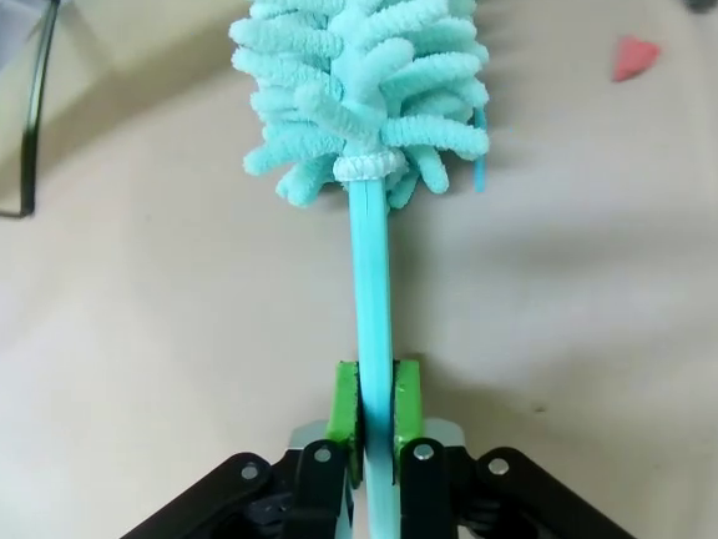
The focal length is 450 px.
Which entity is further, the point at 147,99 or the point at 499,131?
the point at 147,99

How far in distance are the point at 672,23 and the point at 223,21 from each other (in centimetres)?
20.0

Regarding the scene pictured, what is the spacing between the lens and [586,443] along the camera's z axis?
0.136 metres

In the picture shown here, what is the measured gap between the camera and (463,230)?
0.153 metres

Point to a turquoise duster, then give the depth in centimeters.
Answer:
[359, 75], 11.6 centimeters

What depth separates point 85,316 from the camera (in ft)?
0.770

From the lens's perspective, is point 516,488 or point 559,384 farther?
point 559,384

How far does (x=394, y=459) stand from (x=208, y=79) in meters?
0.185

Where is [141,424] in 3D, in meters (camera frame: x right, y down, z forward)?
(-0.118, 0.084, 0.216)

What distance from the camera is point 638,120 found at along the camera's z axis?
0.128m

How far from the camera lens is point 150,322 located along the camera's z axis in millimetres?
211

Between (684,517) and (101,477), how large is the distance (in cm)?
31.2

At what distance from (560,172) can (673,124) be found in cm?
4.7

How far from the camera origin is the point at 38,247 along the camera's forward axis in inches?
10.22

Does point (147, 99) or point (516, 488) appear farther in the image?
point (147, 99)

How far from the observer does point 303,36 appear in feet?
0.380

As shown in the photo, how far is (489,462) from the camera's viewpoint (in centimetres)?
9.6

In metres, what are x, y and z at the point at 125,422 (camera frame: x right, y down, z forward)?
(-0.132, 0.086, 0.222)
